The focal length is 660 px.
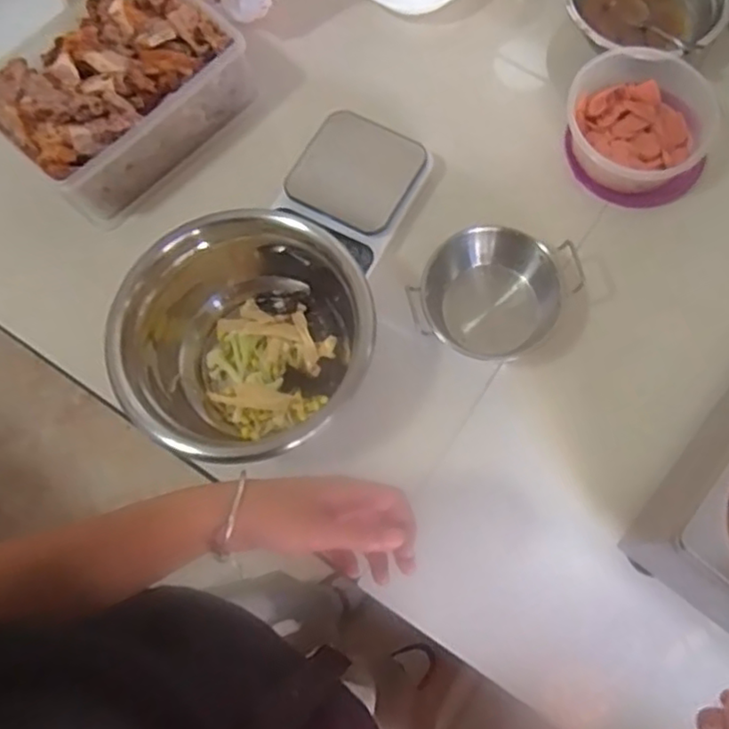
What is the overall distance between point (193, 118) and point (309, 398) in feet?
1.087

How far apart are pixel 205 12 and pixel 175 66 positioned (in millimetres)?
65

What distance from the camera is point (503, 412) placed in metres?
0.658

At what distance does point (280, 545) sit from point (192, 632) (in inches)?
3.27

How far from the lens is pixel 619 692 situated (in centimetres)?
58.1

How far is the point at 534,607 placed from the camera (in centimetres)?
60.9

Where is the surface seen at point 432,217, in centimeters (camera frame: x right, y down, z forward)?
(7.7, -16.2, 72.6)

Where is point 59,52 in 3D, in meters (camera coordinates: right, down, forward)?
(-0.308, -0.322, 0.731)

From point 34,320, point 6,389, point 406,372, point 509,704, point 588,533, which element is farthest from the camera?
point 6,389

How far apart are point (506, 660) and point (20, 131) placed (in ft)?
2.298

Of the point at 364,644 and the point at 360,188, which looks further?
the point at 364,644

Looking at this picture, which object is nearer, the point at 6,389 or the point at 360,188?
the point at 360,188

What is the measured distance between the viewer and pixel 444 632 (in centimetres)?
61.2

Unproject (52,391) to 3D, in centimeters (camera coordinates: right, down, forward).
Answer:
(-66.7, 5.9, 155.4)

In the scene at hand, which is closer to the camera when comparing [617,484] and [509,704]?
[617,484]

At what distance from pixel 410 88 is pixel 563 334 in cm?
35.8

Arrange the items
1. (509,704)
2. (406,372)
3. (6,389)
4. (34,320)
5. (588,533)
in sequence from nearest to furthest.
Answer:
1. (588,533)
2. (406,372)
3. (34,320)
4. (509,704)
5. (6,389)

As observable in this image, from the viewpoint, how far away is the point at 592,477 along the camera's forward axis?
0.629 metres

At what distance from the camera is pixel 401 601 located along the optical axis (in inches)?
24.42

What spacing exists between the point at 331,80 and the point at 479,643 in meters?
0.650

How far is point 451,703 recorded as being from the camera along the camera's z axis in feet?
4.283

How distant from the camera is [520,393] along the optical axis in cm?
66.2

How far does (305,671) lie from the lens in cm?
52.0
